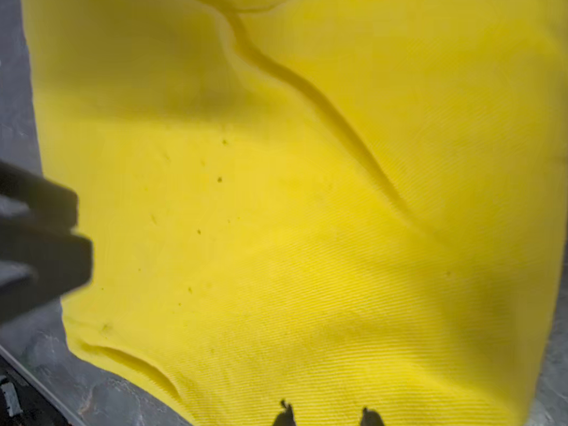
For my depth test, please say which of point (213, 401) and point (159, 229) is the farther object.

Point (159, 229)

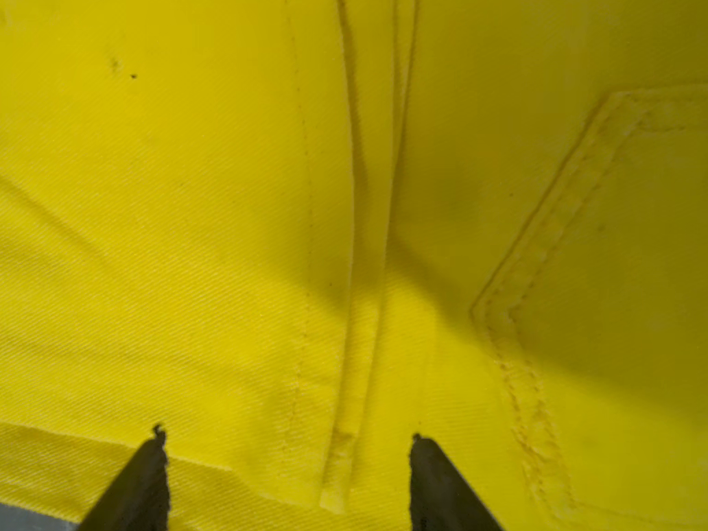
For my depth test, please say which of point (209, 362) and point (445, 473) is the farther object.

Point (209, 362)

